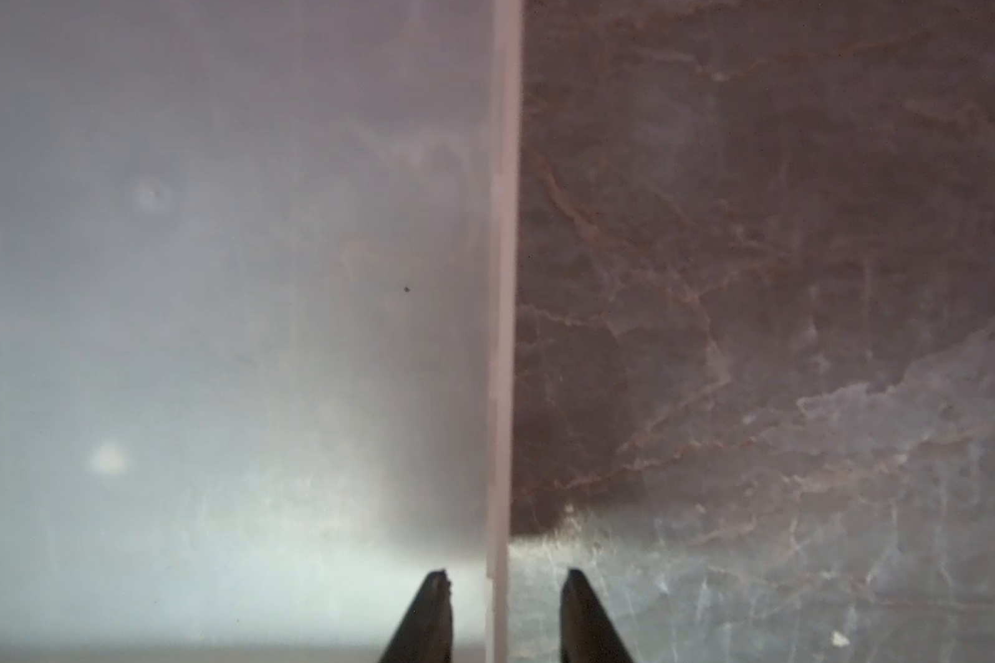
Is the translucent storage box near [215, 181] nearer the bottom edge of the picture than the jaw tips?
No

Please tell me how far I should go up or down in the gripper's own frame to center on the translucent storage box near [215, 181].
Up: 0.079 meters

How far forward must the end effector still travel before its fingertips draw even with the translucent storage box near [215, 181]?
0.045 meters

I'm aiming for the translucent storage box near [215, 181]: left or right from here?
Left

